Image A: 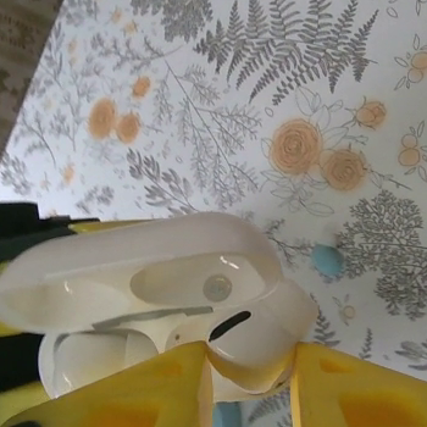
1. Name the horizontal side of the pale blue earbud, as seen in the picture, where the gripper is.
left
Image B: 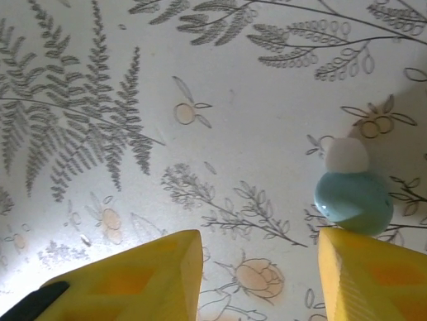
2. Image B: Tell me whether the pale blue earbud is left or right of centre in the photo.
right
